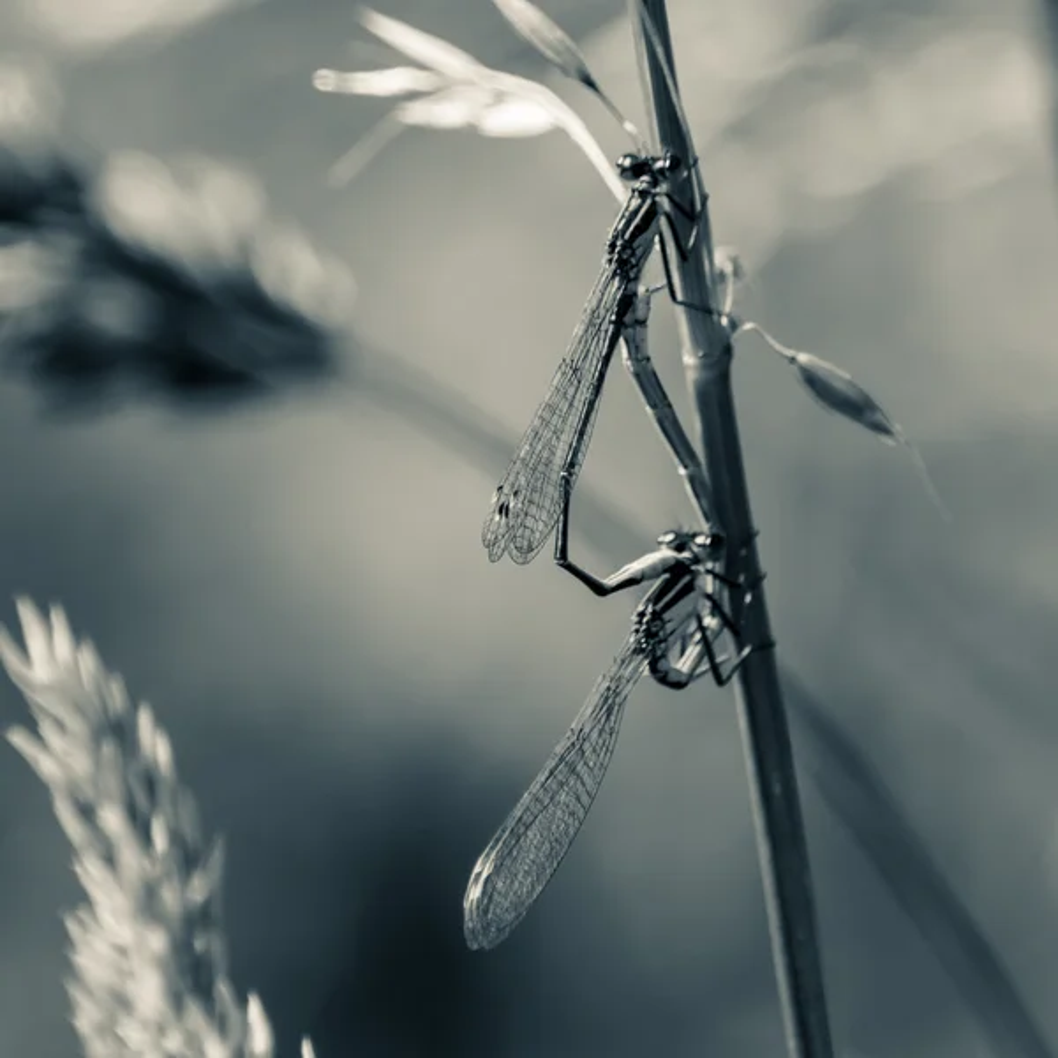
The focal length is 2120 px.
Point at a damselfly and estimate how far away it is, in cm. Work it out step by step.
Location: (595, 730)
Opposite edges: (471, 946), (718, 536)
Apparent size = √((718 − 471)² + (946 − 536)²) = 479 px
Actual size ≈ 2.6 cm
Distance = focal length × actual size / apparent size = 2120 × 2.6 / 479 = 11.5 cm
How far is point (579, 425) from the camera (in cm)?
11.7
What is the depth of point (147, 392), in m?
0.138
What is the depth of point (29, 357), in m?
0.138
